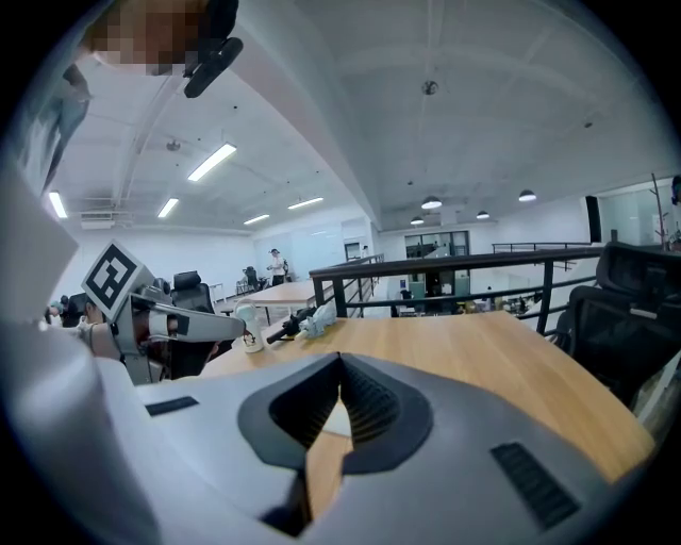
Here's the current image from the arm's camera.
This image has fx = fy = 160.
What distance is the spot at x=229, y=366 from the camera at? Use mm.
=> The spot at x=229, y=366 has a depth from the camera of 453 mm.
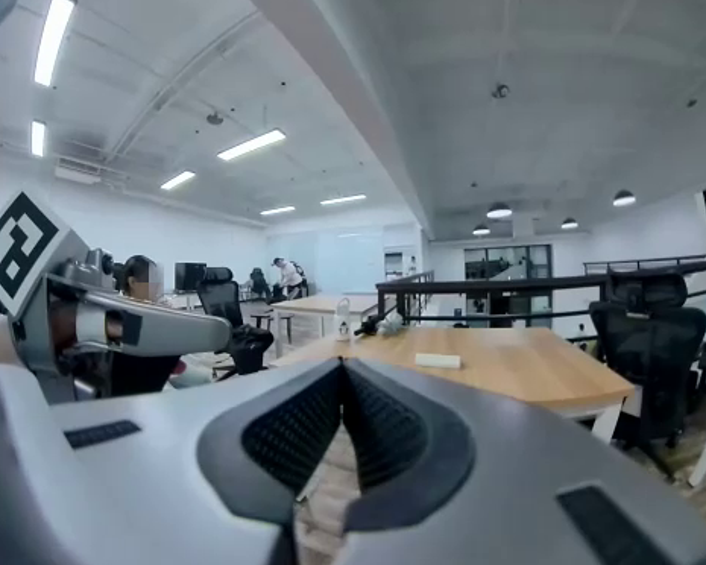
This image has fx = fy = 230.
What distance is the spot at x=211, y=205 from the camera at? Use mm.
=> The spot at x=211, y=205 has a depth from the camera of 5359 mm.
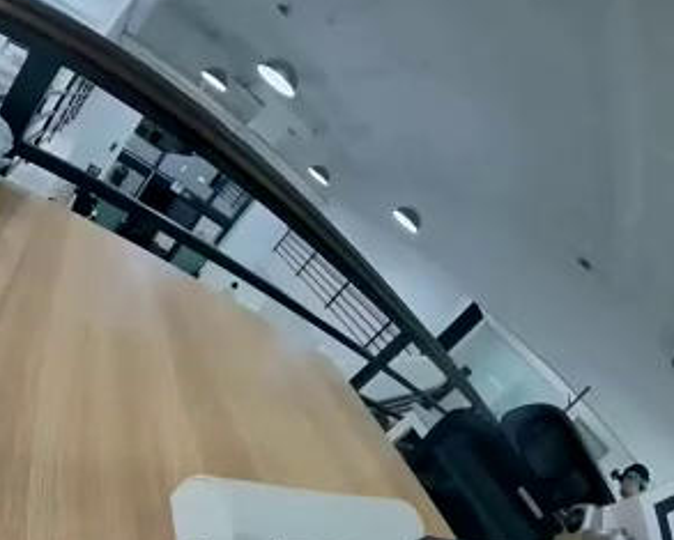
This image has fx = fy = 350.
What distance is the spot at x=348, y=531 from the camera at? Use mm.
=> The spot at x=348, y=531 has a depth from the camera of 115 mm.
